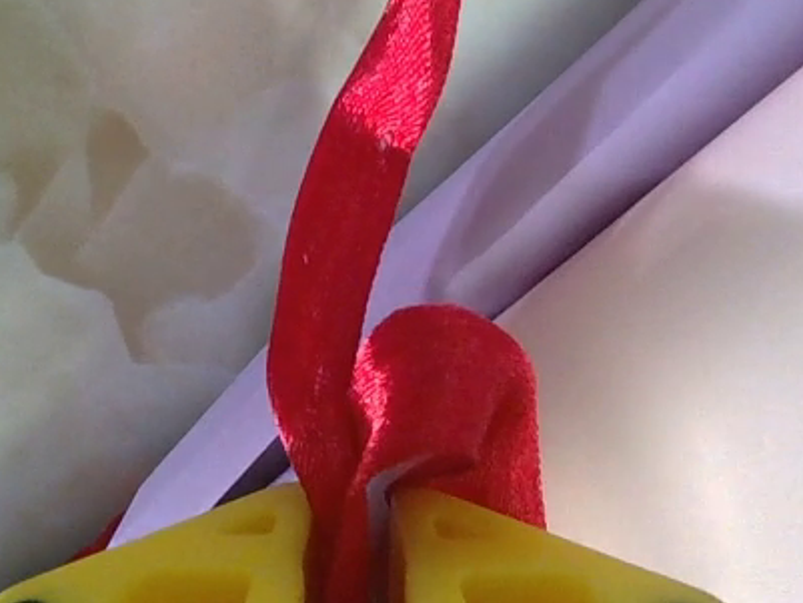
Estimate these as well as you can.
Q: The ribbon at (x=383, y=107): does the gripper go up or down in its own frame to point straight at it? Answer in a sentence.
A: For pointing at the ribbon at (x=383, y=107), the required vertical shift in gripper coordinates is up.
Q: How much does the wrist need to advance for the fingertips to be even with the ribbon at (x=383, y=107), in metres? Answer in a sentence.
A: The approach depth from the fingertips to the ribbon at (x=383, y=107) is about 0.019 m.
